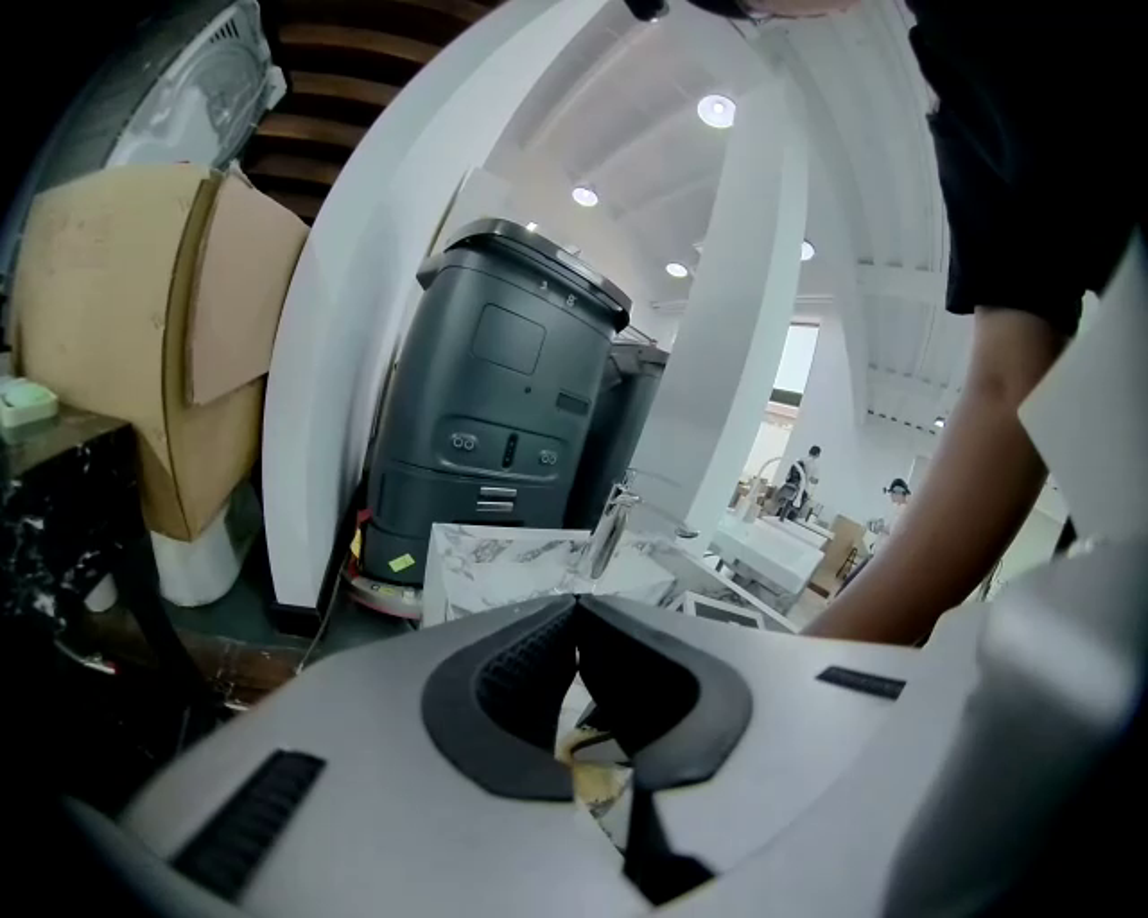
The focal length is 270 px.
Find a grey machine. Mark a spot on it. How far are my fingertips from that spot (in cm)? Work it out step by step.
Where the fingertips would meet: at (592, 586), depth ≈ 11.0 cm
Grey machine: at (488, 409), depth ≈ 59.5 cm
Ahead = object depth − fingertip depth = 59.5 − 11.0 = 48.5 cm
Right of the fingertips ≈ -20.0 cm
Down from the fingertips ≈ -17.4 cm
Straight-line distance = √(ahead² + right² + down²) = √(48.5² + (-20.0)² + (-17.4)²) = 55.3 cm
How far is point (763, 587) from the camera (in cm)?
66.0
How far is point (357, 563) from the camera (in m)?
0.583
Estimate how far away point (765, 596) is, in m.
0.653
